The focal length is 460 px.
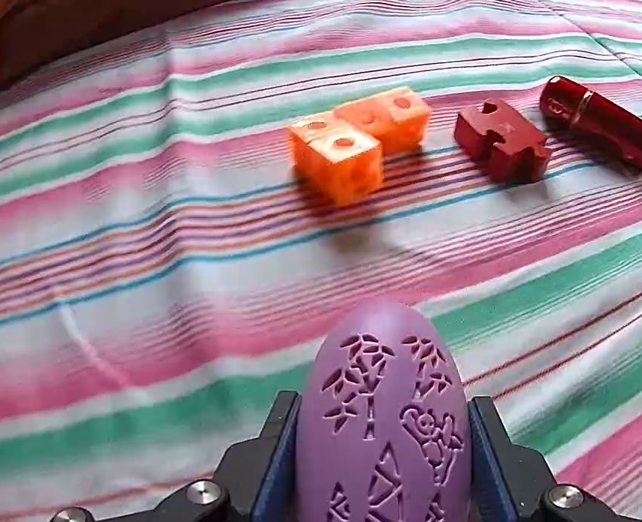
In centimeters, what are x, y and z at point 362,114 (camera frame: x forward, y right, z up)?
(18.0, 1.6, 6.0)

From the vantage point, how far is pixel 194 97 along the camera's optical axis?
0.22 m

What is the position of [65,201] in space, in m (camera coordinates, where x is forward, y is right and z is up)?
(0.176, -0.111, 0.027)

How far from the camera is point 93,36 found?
0.867 feet

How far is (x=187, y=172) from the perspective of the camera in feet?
0.60

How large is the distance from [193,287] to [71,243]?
0.06 m

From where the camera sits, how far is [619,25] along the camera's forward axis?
32.3 cm

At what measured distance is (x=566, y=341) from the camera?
13.1 cm

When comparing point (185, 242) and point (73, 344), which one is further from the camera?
point (185, 242)

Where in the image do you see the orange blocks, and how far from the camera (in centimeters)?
[361,140], 16.1 centimeters

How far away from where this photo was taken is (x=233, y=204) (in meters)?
0.17

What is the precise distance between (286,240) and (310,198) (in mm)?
22

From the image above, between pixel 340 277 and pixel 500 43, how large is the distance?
223 mm

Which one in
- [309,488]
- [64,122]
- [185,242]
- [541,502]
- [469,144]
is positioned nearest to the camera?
[541,502]

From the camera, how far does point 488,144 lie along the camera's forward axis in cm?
18.3

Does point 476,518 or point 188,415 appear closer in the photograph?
point 476,518

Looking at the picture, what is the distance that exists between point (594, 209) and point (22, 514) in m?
0.24

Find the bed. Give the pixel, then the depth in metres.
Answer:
(87, 242), 0.161 metres

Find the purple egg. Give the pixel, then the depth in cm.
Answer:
[381, 444], 8.9 cm

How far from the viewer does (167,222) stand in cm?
16.5
